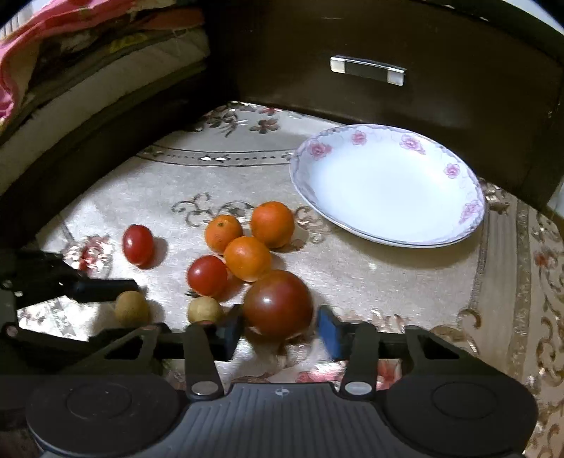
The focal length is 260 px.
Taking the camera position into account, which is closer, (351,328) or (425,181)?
(351,328)

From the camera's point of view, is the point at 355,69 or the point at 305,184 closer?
the point at 305,184

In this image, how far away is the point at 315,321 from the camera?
0.16m

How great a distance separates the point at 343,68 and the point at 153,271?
29.2 centimetres

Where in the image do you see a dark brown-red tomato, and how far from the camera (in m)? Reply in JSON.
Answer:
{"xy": [278, 304], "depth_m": 0.127}

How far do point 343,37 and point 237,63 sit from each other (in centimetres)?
18.8

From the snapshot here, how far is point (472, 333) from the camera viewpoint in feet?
0.46

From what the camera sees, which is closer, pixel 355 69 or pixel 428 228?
pixel 428 228

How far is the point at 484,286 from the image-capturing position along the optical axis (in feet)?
0.53

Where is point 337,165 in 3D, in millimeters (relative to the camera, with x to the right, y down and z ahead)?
(54, -83, 252)

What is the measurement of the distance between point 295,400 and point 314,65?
14.00 inches

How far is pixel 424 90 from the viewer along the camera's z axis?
0.22 meters

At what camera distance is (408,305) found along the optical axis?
162 millimetres

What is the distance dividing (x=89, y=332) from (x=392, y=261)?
0.25m

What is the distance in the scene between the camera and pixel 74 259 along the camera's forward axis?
0.664 feet

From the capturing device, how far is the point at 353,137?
264mm

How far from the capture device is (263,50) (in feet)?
0.97

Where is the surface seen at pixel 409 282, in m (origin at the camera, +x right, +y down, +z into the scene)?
(0.091, 0.025, 0.173)
